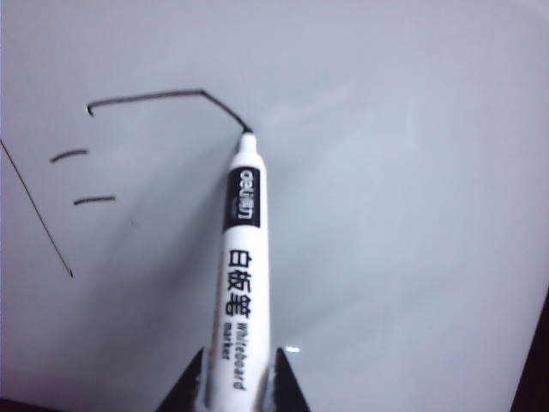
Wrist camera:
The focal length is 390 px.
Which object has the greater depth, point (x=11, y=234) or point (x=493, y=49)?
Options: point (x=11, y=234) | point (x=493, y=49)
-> point (x=11, y=234)
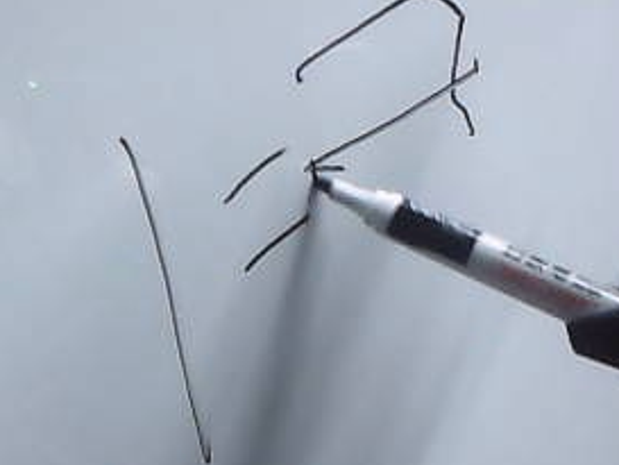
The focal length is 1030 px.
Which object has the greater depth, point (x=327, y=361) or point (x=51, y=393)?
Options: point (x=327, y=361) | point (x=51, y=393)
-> point (x=327, y=361)
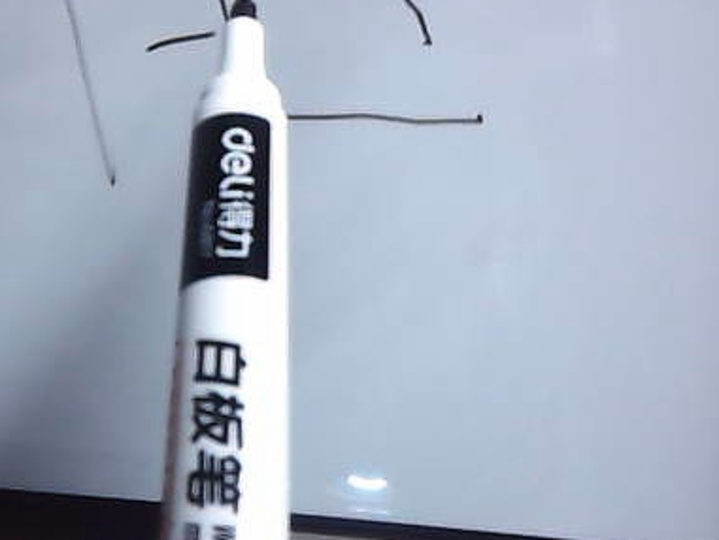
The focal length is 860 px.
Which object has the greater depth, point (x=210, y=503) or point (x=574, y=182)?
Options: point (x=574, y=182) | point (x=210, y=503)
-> point (x=574, y=182)
